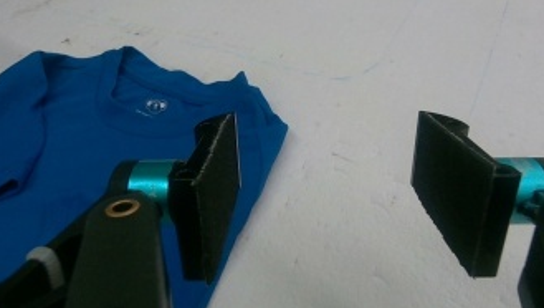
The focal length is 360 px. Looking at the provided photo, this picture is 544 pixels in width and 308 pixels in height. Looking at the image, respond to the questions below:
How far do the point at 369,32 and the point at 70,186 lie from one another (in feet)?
0.81

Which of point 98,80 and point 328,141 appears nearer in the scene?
point 328,141

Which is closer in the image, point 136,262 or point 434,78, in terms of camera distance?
point 136,262

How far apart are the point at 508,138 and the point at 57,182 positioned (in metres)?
0.28

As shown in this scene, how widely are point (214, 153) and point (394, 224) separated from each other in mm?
124

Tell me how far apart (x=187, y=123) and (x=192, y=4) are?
0.19 m

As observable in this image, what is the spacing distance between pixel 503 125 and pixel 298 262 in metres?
0.15

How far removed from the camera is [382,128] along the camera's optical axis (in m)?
0.22

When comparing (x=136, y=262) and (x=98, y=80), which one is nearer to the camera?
(x=136, y=262)

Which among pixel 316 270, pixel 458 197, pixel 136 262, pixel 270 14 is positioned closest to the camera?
pixel 136 262

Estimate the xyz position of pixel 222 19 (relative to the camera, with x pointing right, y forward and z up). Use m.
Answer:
(-0.047, 0.344, 0.130)

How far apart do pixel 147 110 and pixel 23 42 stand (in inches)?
8.46

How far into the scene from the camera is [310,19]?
1.049ft

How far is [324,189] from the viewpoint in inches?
7.90

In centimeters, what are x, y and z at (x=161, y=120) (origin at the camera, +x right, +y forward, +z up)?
(-7.7, 25.3, 2.4)

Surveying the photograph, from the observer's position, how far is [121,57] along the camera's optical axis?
30.3 cm

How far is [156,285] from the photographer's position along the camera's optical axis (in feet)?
0.18

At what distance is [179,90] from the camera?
271 mm

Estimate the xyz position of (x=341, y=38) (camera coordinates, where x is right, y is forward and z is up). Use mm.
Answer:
(58, 292, 95)

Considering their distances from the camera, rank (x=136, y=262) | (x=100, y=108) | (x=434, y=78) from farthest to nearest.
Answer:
(x=100, y=108)
(x=434, y=78)
(x=136, y=262)

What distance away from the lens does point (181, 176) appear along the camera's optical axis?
0.08 m

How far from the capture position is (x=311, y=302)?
0.536ft

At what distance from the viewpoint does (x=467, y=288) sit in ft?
0.51
